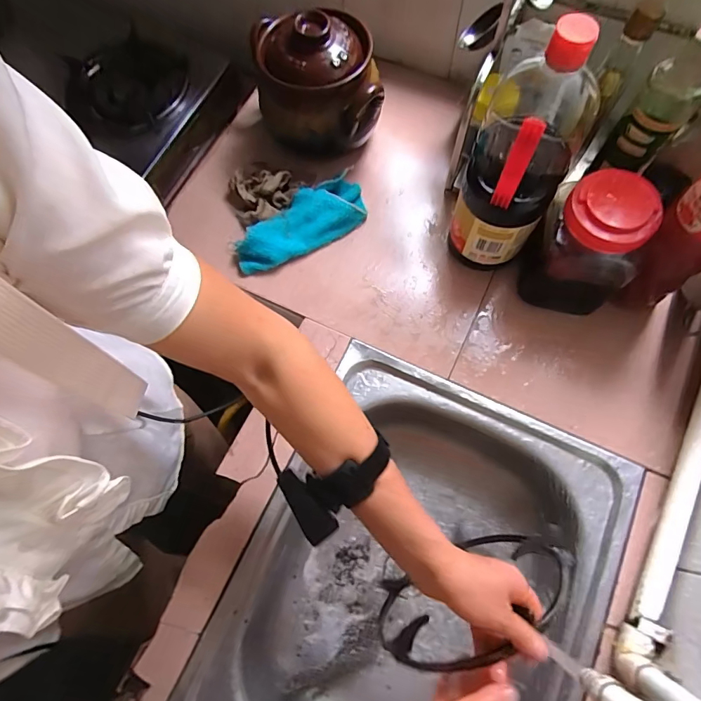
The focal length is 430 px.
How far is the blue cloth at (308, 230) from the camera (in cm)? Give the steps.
Opposite edges: (234, 254), (361, 190)
Real size ≈ 21.3 cm
Size in pixels = √((361 − 234)² + (254 − 190)²) = 142 px
Depth = focal length × real size / size in pixels = 430 × 21.3 / 142 = 64.5 cm
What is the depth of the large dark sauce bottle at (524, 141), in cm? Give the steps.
Opposite edges: (590, 15), (460, 259)
Real size ≈ 32.3 cm
Size in pixels = √((590 − 460)² + (259 − 15)²) = 276 px
Depth = focal length × real size / size in pixels = 430 × 32.3 / 276 = 50.3 cm
